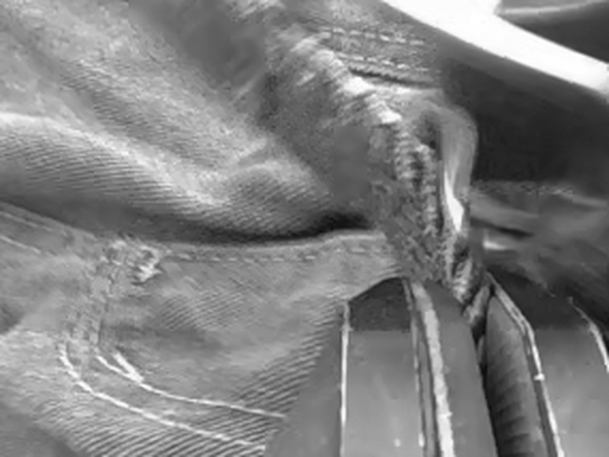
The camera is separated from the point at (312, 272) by 0.129 meters.
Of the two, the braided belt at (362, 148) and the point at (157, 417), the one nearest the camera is the braided belt at (362, 148).
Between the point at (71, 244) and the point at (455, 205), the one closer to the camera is the point at (455, 205).
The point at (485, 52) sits 0.080 meters from the camera.
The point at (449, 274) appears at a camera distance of 0.083 meters.
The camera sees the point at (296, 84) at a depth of 0.085 meters.
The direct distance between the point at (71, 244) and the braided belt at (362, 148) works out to 0.095 meters.
